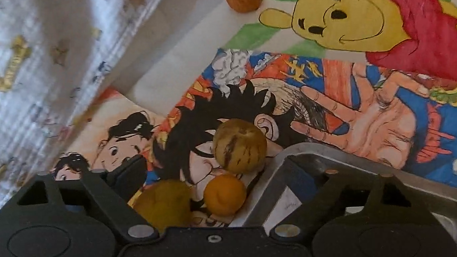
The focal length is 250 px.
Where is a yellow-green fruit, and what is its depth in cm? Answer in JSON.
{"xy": [240, 145], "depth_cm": 20.1}
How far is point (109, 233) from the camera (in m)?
0.052
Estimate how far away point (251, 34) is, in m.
0.351
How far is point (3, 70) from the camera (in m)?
0.210
